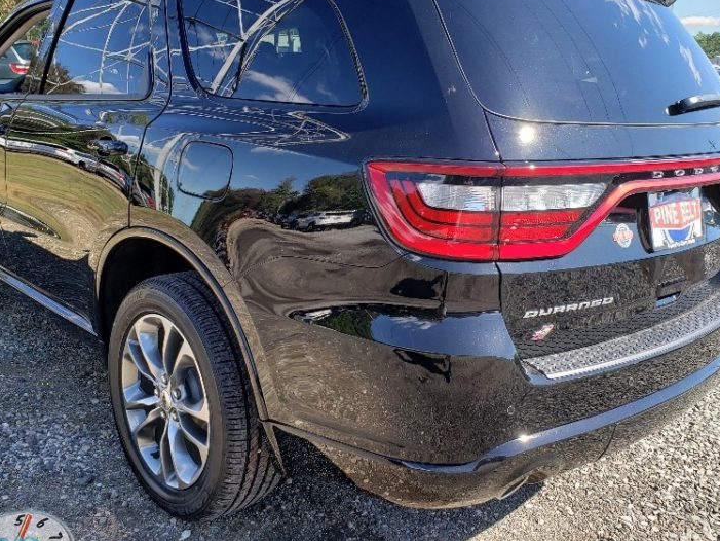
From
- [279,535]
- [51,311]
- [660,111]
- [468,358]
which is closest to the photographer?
[468,358]

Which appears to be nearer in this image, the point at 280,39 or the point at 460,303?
the point at 460,303

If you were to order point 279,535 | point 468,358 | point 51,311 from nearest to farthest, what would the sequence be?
point 468,358, point 279,535, point 51,311

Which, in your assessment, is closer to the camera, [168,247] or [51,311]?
[168,247]

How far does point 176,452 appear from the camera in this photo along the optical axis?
2412mm

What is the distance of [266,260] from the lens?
195 centimetres

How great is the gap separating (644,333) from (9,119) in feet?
9.41

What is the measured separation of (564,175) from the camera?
1738mm

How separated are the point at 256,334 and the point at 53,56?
77.8 inches

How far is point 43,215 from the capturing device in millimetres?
2989

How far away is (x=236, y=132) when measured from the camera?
208 cm

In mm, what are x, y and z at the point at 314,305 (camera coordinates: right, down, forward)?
(-121, 93, 1848)

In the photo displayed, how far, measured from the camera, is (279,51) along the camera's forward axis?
2144 millimetres

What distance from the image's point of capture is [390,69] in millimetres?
1836

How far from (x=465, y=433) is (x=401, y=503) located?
299mm

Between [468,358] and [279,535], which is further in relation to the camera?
[279,535]

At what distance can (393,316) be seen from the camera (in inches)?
67.7

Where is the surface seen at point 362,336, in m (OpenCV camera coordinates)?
(0.00, 0.17, 1.76)

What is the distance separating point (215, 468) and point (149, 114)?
4.04 feet

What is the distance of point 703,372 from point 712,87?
3.13 feet

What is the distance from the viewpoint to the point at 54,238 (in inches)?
116

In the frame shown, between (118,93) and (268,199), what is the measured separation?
3.67 ft

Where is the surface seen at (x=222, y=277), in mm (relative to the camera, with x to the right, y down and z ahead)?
(-417, 20, 2090)
